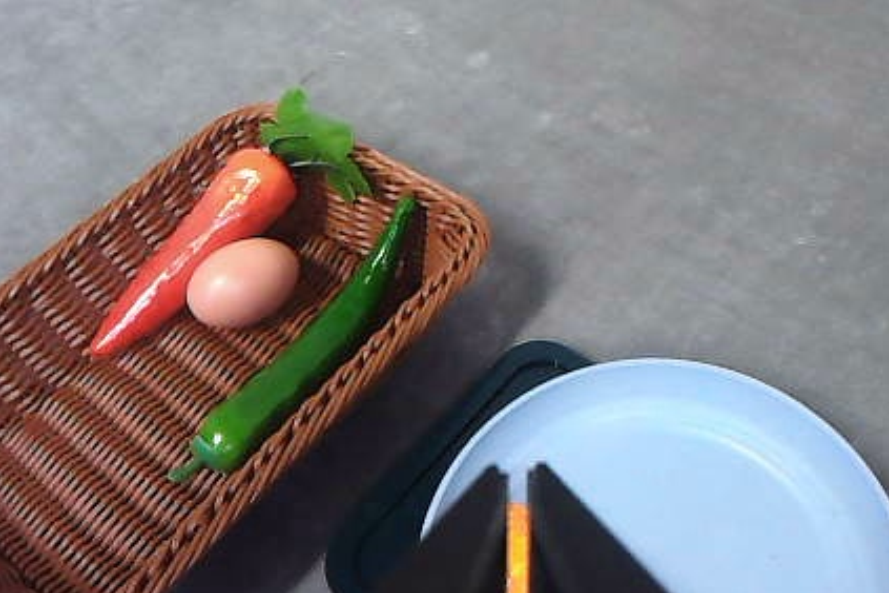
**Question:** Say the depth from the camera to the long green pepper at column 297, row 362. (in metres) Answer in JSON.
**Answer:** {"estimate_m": 0.46}

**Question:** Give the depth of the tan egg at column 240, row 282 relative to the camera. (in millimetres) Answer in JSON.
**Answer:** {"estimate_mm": 486}

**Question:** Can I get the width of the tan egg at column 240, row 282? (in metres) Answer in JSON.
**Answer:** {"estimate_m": 0.06}

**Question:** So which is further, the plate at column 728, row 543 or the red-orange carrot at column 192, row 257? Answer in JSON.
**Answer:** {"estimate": "red-orange carrot"}

